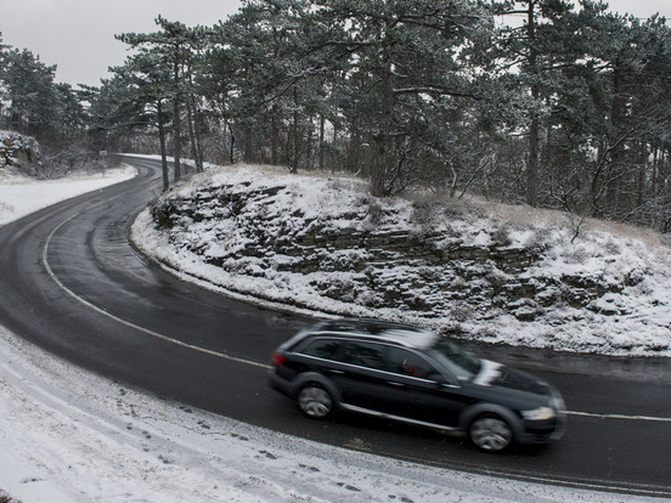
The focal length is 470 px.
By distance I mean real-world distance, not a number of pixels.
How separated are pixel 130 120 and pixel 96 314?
2383 cm

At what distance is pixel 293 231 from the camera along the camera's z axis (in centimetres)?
1651

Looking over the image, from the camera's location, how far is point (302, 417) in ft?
25.4

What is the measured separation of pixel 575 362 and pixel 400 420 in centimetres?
621

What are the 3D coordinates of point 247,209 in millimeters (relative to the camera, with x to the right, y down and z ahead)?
(-3498, -1660, 18439)

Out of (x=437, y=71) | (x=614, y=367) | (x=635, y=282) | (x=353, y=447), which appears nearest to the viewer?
(x=353, y=447)

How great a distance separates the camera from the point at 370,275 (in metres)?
14.8

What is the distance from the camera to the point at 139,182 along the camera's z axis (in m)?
42.7

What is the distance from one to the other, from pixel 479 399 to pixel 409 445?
1.25 meters

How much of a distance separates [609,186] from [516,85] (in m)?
10.7

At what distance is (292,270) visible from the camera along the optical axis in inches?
624

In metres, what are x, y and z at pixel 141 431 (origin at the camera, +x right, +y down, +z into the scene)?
(-2.93, 2.73, 7.02)

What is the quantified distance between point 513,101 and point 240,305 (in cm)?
1038

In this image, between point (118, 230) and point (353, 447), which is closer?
point (353, 447)

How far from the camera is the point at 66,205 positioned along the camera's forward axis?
30.9 meters

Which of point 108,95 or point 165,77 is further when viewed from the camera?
point 108,95

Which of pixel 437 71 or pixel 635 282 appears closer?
pixel 635 282

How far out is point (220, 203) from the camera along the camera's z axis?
1962 cm

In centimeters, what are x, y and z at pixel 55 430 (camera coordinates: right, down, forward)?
(-416, 266, 687)

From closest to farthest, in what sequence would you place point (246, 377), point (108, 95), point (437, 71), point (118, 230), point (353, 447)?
point (353, 447)
point (246, 377)
point (437, 71)
point (118, 230)
point (108, 95)

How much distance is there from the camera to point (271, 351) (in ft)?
35.1

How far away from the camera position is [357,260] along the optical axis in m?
15.2

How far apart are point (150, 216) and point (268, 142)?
9.53 metres
